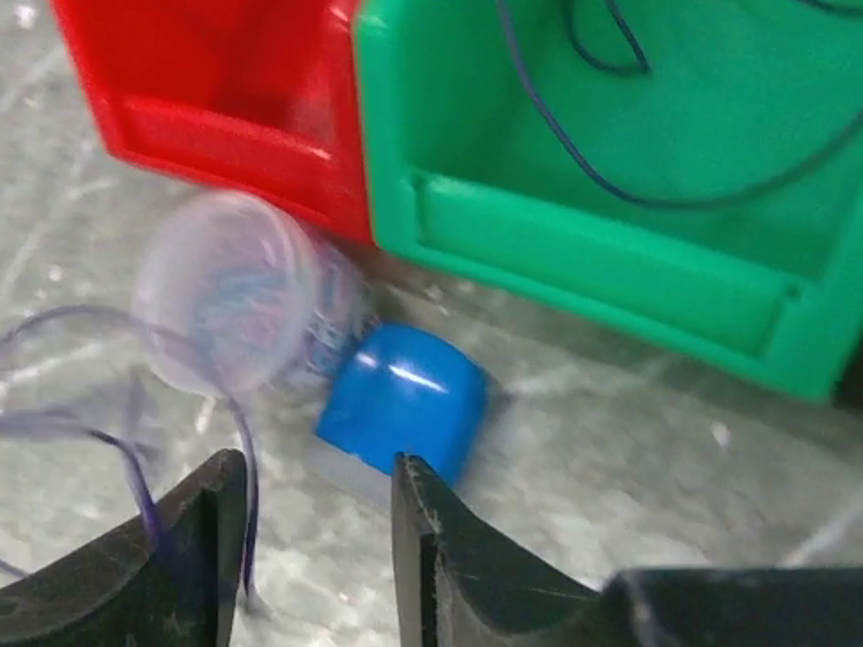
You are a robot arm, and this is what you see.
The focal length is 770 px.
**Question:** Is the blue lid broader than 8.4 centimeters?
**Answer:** No

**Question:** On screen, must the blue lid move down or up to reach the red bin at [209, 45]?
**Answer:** Up

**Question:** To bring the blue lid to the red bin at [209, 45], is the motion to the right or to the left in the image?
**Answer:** Left

